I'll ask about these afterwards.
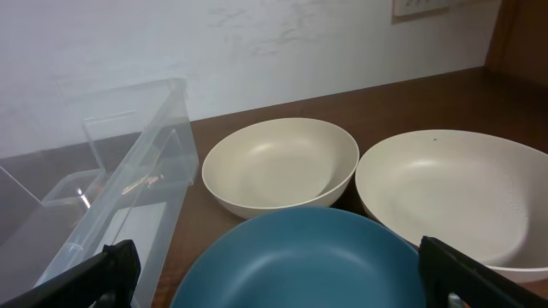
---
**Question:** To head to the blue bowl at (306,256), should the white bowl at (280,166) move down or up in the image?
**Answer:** down

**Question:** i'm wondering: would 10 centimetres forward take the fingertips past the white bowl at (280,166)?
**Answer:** Nope

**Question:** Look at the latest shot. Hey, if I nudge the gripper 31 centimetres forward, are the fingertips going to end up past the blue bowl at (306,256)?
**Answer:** Yep

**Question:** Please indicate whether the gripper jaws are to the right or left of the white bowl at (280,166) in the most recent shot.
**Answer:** left

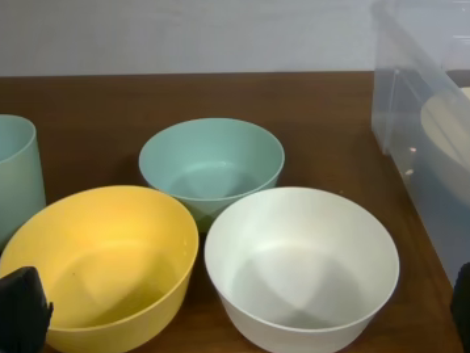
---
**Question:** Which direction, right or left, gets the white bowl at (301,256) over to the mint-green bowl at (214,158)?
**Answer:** left

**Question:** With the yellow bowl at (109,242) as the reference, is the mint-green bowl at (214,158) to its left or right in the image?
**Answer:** right

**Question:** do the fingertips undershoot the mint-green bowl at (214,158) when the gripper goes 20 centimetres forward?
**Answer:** Yep

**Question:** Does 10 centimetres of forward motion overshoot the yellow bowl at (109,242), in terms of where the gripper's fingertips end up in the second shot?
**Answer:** Nope

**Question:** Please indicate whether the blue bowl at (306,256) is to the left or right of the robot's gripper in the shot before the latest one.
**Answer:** right

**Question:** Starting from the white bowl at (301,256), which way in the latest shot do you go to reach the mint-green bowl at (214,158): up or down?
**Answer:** up

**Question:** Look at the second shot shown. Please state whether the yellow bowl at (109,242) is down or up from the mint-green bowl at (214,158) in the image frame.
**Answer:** down

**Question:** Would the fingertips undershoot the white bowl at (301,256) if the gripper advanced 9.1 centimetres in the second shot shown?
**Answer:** Yep

